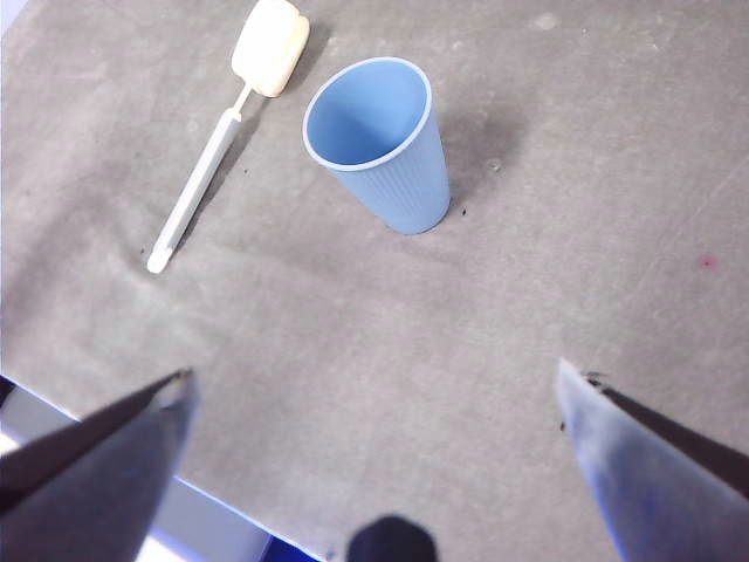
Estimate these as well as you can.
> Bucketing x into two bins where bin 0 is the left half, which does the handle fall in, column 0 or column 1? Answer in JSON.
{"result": "column 0"}
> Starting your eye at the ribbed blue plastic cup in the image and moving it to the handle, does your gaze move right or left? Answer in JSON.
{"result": "left"}
